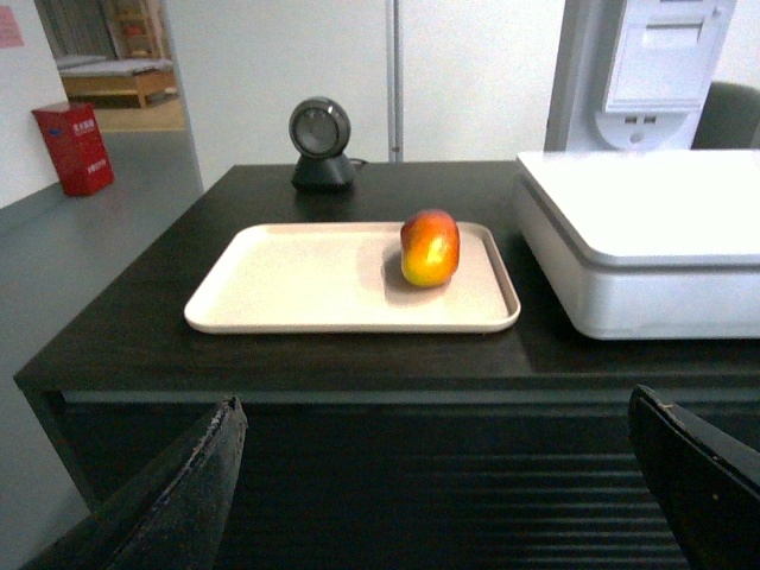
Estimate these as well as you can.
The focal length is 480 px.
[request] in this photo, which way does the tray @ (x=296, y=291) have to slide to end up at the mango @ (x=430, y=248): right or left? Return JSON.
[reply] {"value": "right"}
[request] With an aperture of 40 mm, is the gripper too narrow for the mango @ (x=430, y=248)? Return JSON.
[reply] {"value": true}
